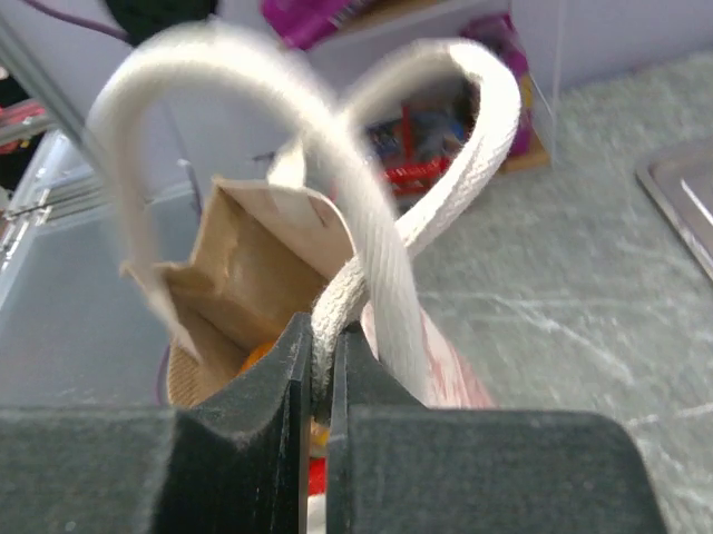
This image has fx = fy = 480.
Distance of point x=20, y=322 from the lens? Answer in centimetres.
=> 72.4 cm
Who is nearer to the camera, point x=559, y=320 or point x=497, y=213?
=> point x=559, y=320
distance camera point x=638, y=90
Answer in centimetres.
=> 70.1 cm
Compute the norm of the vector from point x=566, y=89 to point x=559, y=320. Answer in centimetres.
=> 42.2 cm
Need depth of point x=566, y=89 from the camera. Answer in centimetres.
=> 74.5 cm
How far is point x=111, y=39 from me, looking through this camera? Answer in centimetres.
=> 65.7 cm
